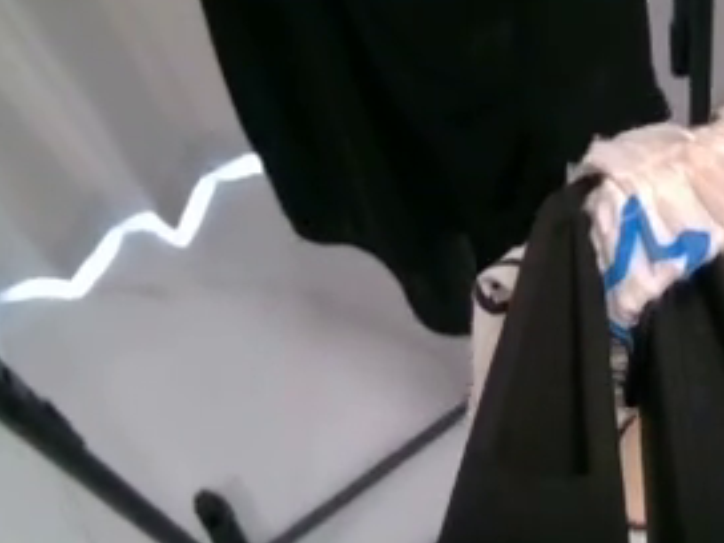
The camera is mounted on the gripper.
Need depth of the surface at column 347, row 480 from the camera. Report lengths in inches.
47 in
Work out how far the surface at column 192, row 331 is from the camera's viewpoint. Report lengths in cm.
142 cm
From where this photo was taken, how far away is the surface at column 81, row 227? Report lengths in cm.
150 cm
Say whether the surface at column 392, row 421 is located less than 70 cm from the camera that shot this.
no
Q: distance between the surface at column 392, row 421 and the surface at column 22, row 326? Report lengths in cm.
65 cm
